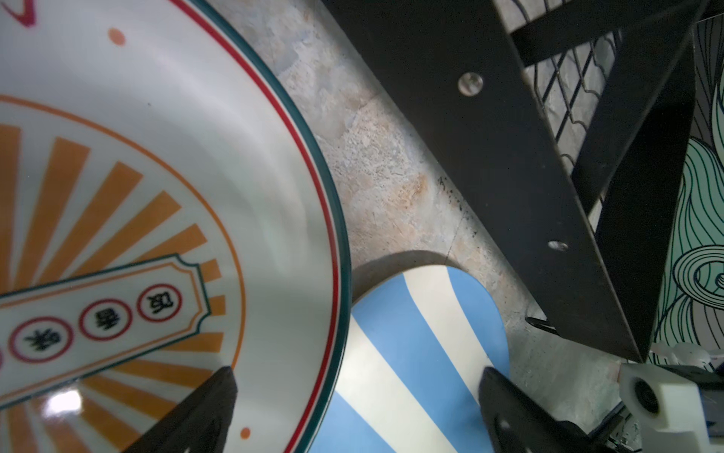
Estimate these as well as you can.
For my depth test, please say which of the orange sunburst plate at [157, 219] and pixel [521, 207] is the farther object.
pixel [521, 207]

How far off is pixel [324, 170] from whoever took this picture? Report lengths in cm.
10 cm

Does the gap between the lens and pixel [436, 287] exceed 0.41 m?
no

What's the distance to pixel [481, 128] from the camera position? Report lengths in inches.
4 in

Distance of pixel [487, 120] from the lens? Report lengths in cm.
10 cm

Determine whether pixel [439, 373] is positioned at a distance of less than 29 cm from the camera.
yes

